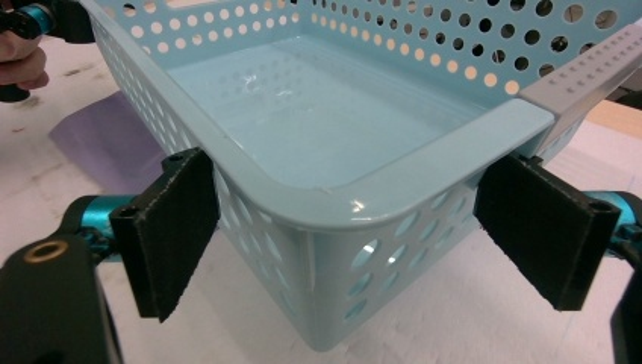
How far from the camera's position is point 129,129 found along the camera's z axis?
28.9 centimetres

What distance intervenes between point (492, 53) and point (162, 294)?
237 mm

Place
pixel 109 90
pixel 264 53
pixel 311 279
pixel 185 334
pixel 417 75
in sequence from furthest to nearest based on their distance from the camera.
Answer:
pixel 109 90
pixel 264 53
pixel 417 75
pixel 185 334
pixel 311 279

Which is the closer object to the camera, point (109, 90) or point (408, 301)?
point (408, 301)

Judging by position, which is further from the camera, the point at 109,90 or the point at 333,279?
the point at 109,90

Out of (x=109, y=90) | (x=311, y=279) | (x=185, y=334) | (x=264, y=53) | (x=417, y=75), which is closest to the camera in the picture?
(x=311, y=279)

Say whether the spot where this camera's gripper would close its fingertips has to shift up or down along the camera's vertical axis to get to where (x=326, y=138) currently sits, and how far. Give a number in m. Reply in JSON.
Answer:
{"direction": "up", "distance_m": 0.035}

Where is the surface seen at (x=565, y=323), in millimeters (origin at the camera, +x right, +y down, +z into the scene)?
(130, 75, 173)

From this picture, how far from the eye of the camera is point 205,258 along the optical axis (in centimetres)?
21.1

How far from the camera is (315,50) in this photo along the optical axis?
0.317m

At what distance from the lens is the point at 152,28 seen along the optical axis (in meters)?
0.265

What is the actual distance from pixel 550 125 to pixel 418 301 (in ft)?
0.429

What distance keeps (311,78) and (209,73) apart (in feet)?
0.287

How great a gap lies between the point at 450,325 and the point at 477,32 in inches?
7.34

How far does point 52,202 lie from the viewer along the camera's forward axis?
25.5cm

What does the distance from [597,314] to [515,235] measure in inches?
5.72

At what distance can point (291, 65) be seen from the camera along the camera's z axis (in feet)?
0.963

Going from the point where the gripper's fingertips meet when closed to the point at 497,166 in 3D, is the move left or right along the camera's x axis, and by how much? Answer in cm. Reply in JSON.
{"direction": "right", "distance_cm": 4.0}

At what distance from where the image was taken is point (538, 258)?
7.8 centimetres

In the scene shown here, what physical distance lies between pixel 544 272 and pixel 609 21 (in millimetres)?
181

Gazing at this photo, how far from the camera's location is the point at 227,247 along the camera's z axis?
8.49 inches

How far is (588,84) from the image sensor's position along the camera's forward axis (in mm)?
94

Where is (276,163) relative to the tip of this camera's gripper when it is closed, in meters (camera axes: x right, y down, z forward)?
(-0.036, -0.018, 0.089)

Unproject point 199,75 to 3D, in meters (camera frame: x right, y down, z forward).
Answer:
(-0.104, -0.091, 0.281)

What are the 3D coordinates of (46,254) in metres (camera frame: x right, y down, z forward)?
(-0.051, 0.013, 0.060)

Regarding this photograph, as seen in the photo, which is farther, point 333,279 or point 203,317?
point 203,317

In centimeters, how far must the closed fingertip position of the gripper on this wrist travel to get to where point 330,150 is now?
9.8
